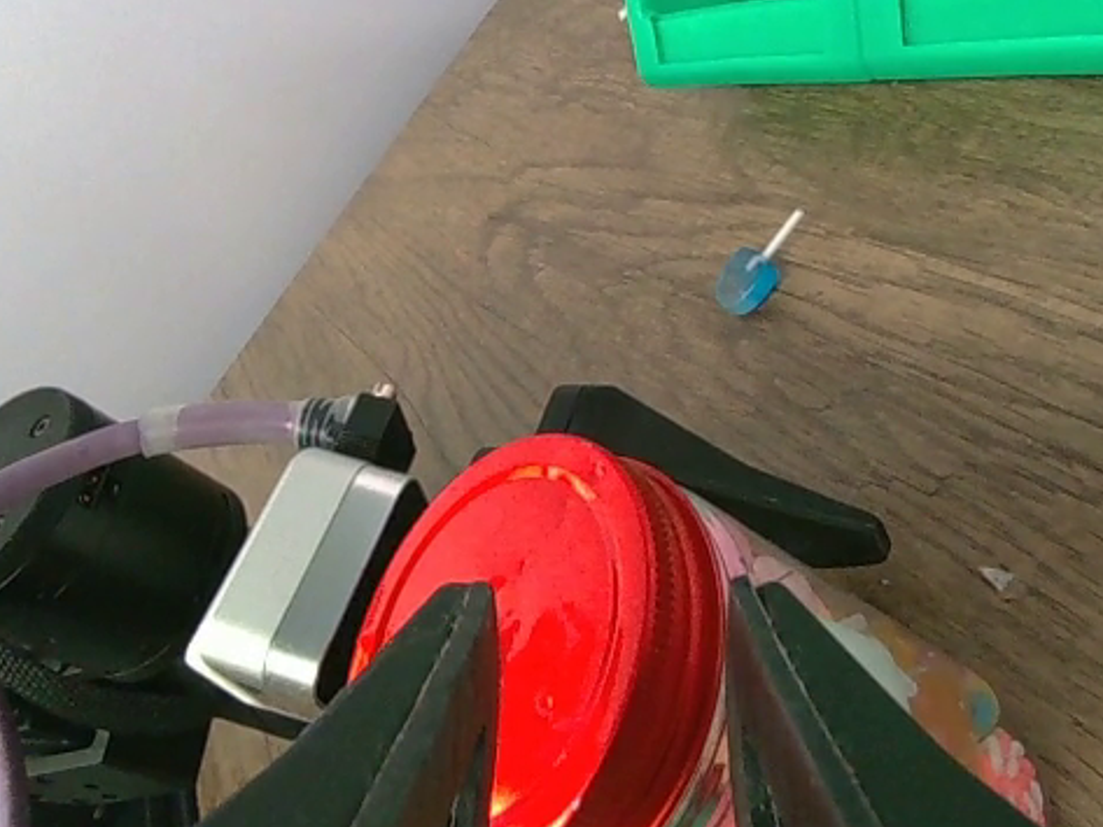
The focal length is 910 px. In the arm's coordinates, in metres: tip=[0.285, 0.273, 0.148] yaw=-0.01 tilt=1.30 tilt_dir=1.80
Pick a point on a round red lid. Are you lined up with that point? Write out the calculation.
Round red lid: pixel (553, 599)
Spot straight below the gripper: (708, 686)
Offset right in the image ≈ -0.019 m
Offset up in the image ≈ 0.015 m
Image right, in the arm's axes = (cos(yaw), sin(yaw)) = (cos(-0.01), sin(-0.01)) = (1.000, -0.010)
Image up, in the arm's axes = (-sin(yaw), cos(yaw)) = (0.010, 1.000)
Move = offset right · image right + offset up · image up = -0.019 · (1.000, -0.010) + 0.015 · (0.010, 1.000) = (-0.019, 0.015) m
New position = tip + move = (0.285, 0.273) + (-0.019, 0.015) = (0.266, 0.288) m
Distance to move = √((-0.019)² + 0.015²) = 0.024 m
Lined up (within 0.02 m)? 0.024 ≥ 0.02, so no
